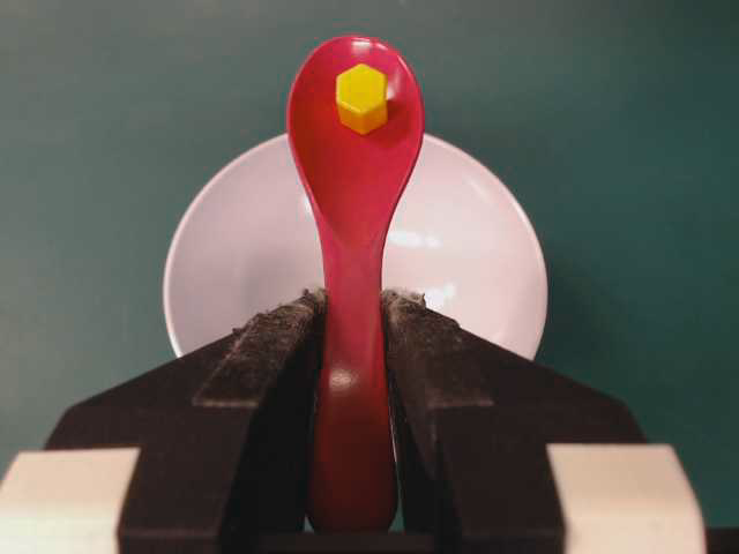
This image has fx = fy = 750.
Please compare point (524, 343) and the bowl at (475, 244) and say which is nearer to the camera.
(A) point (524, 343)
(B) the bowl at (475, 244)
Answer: (A) point (524, 343)
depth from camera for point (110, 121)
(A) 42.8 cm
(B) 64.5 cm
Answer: (A) 42.8 cm
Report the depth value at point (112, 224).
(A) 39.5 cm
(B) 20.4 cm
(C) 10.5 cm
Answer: (A) 39.5 cm
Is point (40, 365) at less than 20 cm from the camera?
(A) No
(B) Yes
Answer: (A) No
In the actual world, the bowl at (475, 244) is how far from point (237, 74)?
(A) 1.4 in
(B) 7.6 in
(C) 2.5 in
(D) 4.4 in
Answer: (B) 7.6 in
